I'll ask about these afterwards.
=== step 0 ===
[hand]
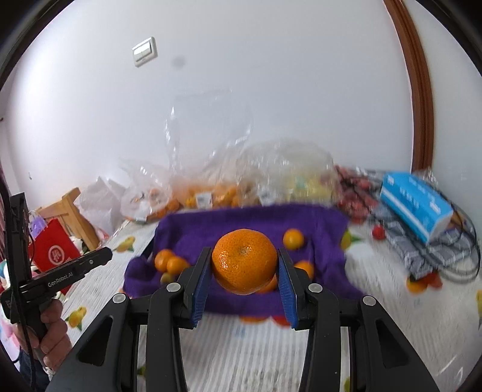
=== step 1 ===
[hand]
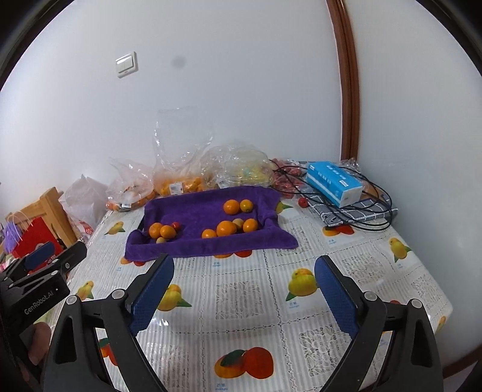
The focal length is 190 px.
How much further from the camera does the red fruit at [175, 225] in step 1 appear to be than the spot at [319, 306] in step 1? About 0.19 meters.
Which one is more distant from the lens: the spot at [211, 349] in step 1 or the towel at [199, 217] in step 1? The more distant is the towel at [199, 217] in step 1.
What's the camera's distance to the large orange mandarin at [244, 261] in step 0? That's 0.10 meters.
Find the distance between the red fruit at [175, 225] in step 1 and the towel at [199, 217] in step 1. approx 0.07 meters
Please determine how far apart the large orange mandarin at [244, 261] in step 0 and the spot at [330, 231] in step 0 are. About 0.24 meters.
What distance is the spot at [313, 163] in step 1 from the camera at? 0.51 meters or so.
